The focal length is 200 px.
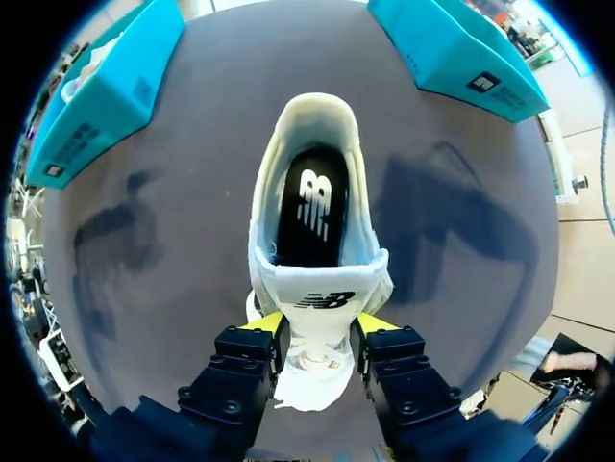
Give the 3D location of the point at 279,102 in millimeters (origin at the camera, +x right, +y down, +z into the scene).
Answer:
(-51, -163, 204)

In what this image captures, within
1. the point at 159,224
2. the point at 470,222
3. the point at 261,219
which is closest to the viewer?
the point at 261,219

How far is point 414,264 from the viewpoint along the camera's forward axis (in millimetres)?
229

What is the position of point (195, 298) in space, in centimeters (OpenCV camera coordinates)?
(-14.6, 7.2, 19.5)

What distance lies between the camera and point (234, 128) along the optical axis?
0.649 feet

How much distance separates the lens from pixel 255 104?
0.200 meters

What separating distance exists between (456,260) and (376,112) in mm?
229

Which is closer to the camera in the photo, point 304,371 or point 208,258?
point 304,371

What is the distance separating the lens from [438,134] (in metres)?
0.232

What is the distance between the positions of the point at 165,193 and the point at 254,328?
0.206m

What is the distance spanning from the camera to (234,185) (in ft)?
0.656

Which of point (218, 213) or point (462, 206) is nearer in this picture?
point (218, 213)

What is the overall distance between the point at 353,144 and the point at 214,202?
16.3 cm

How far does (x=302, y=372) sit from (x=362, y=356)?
0.074 m

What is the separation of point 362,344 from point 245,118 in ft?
0.813

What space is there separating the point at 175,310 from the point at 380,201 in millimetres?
282

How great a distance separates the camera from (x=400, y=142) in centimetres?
22.4

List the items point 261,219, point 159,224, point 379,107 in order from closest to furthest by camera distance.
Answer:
point 261,219 < point 159,224 < point 379,107

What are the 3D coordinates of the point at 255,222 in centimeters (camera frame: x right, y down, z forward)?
(-3.9, -0.8, 11.4)

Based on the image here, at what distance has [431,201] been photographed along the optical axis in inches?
9.08

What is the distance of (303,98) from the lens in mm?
85

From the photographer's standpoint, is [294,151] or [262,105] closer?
[294,151]

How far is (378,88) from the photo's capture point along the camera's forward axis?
0.719 feet
